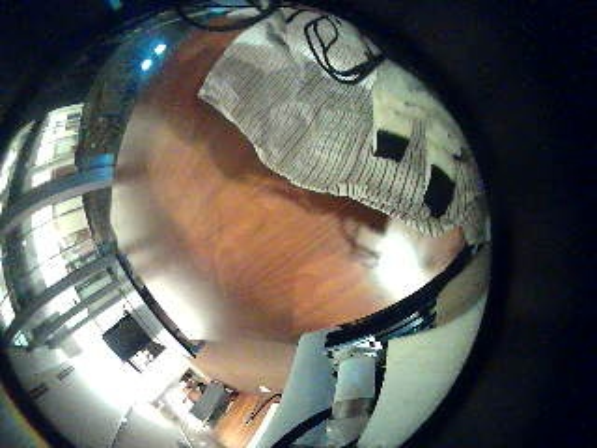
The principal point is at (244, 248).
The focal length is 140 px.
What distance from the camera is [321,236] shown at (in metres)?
0.139

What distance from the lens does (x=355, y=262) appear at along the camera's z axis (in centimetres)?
13.0

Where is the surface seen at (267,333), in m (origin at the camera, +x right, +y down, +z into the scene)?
(0.049, 0.166, 0.245)

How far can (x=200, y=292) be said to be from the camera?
290 mm

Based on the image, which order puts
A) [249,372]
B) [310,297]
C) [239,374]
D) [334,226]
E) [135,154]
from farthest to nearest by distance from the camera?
[239,374], [249,372], [135,154], [310,297], [334,226]

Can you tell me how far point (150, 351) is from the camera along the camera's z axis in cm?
348.5

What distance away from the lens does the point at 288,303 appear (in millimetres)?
195

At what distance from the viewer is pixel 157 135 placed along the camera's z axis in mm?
183

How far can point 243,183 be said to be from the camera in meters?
0.157

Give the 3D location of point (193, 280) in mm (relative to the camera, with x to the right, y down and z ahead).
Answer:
(-106, 70, 286)

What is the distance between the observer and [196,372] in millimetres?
3908

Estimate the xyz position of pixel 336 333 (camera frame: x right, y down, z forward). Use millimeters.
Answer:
(232, 210, 270)

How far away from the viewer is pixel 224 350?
82.40 inches

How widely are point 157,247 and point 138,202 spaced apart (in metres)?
0.121

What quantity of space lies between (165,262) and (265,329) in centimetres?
27.4

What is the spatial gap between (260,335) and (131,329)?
5128mm

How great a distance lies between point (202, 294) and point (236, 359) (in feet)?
8.527

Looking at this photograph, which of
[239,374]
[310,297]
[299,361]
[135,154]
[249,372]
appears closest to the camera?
[310,297]

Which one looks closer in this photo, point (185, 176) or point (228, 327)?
point (185, 176)

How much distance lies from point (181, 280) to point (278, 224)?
262mm

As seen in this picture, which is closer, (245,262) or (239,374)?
(245,262)

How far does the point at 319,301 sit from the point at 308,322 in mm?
48

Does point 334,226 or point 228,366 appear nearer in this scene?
point 334,226
